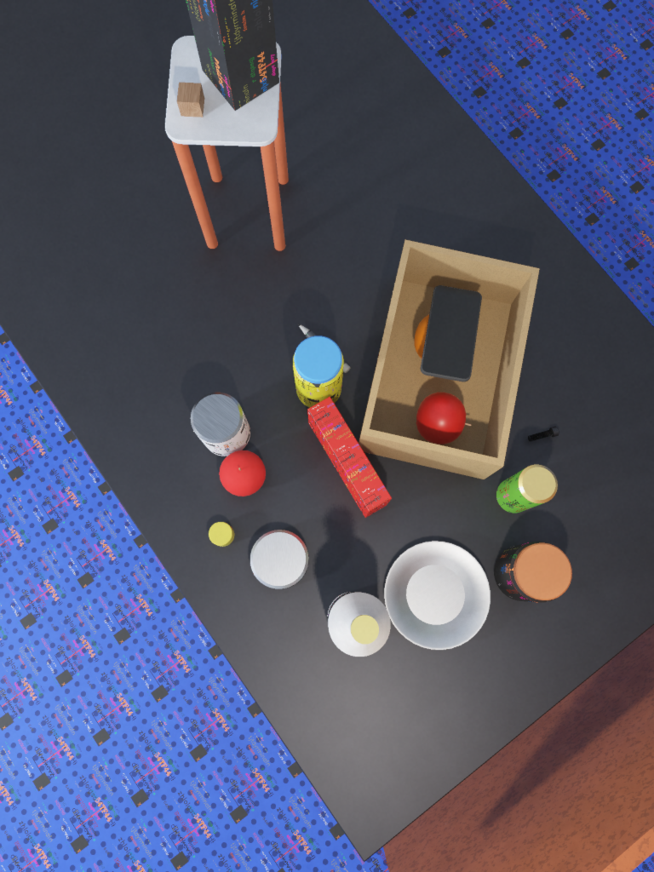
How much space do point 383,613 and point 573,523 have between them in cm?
38.8

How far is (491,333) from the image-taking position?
1143 mm

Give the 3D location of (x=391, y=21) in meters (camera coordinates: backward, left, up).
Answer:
(-2.003, -0.180, 1.162)

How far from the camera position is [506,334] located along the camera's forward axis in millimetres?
1135

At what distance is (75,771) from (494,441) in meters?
1.228

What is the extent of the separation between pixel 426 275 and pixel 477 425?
0.816ft

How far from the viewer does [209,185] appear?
119.8 cm

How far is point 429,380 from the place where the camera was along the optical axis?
1126 mm

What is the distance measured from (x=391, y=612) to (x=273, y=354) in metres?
0.436

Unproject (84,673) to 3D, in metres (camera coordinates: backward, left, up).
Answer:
(-1.636, 0.555, -0.543)

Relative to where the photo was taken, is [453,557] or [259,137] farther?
[453,557]

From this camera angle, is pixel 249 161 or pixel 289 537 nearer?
pixel 289 537

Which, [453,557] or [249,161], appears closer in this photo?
[453,557]

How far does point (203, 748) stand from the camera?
1604 millimetres

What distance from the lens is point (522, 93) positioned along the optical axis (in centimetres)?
195.8

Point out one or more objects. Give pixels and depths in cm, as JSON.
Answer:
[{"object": "plate", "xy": [437, 595], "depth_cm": 105.6}, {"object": "bottle", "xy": [358, 624], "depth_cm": 75.9}]

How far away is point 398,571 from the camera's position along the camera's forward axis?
3.449ft

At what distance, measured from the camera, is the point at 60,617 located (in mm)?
1662
